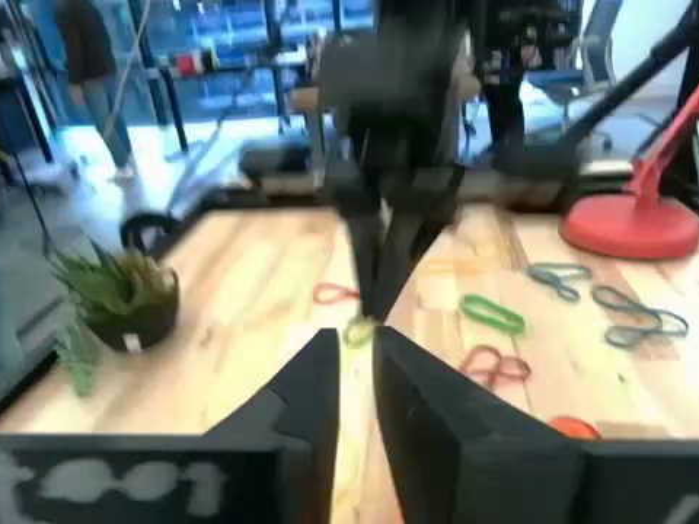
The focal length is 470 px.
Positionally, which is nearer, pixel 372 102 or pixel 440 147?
pixel 372 102

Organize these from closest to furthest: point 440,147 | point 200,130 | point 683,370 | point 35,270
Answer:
point 440,147 < point 683,370 < point 35,270 < point 200,130

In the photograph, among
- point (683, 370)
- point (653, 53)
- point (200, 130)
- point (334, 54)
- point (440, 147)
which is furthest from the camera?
point (200, 130)

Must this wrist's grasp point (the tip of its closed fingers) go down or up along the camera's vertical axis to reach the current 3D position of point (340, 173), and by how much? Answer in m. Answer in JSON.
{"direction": "up", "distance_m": 0.068}

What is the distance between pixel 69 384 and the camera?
0.43 meters

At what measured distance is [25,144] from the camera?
162.18 inches

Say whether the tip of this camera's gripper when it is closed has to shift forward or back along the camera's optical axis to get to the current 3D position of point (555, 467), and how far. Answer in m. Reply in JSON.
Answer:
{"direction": "back", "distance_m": 0.068}

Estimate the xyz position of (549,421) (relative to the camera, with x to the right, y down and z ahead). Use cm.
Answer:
(14.9, 11.9, 36.1)

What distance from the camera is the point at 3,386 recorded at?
1.336ft

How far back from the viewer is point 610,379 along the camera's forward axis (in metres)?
0.40

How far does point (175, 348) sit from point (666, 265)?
0.54 m

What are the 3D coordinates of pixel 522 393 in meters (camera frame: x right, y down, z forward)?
(0.138, 0.106, 0.387)

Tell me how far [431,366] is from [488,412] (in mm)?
18

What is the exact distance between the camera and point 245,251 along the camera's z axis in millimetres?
665

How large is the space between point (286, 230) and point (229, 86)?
15.357 feet

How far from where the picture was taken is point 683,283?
1.685 feet

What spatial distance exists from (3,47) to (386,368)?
4.68m

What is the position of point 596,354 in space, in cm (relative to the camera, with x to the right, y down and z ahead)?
(21.5, 8.1, 42.5)

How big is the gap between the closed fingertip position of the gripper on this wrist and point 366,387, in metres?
0.31

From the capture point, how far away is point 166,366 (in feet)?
1.47

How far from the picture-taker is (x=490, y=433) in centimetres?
6.2

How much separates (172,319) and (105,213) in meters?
3.44

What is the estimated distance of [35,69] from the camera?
3.96m

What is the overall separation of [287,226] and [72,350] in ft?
1.22

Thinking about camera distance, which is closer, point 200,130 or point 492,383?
point 492,383

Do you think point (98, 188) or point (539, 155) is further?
point (98, 188)

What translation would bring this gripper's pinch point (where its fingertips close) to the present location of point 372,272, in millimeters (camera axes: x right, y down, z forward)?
(9, -14, 140)
